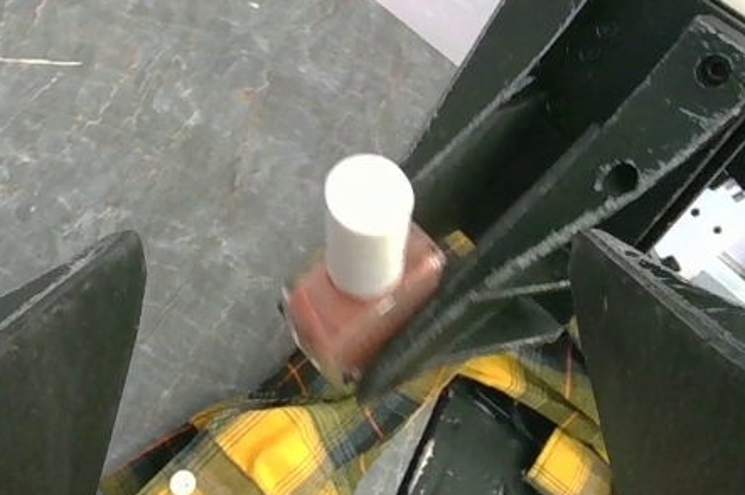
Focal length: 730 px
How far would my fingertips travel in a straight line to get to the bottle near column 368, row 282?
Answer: 0.007 m
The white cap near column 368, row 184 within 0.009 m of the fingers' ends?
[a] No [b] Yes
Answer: [a]
